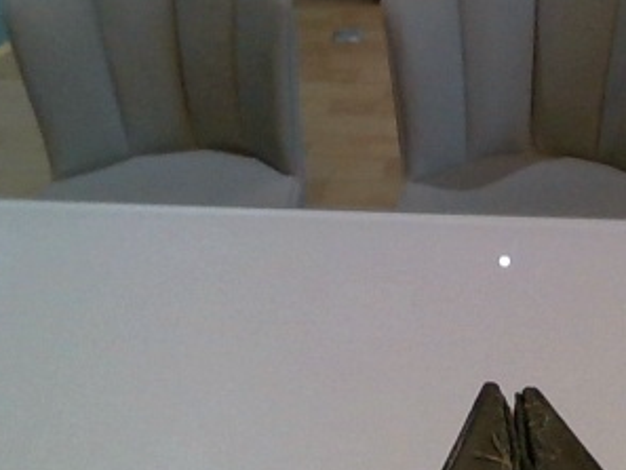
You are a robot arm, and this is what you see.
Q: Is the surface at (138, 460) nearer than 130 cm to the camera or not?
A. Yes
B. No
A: A.
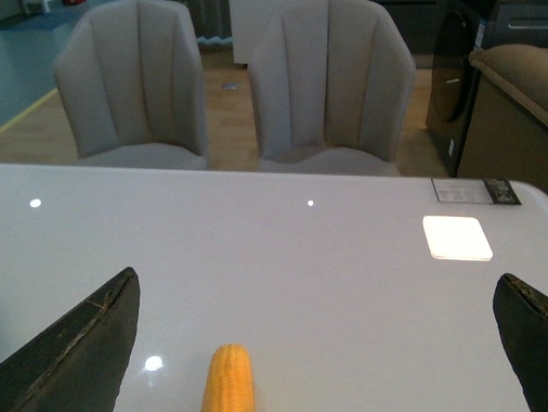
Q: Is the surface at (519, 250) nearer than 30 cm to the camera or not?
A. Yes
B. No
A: B.
